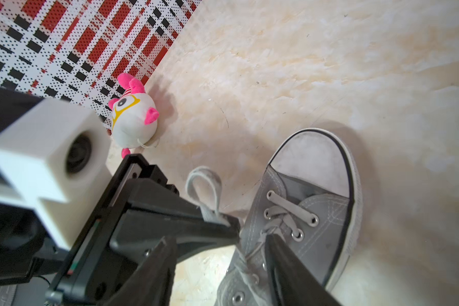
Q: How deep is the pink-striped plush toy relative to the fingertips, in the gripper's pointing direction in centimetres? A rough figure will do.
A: Approximately 28 centimetres.
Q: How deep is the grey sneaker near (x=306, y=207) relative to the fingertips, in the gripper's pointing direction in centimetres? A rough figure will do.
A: Approximately 5 centimetres.
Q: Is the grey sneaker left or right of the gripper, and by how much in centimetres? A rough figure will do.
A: Right 7 centimetres.
